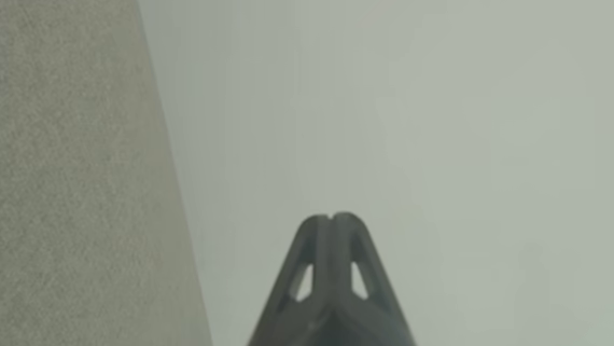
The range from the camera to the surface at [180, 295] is 38.5 cm.
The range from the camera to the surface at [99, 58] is 27.5 cm.
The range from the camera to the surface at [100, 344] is 27.6 cm.
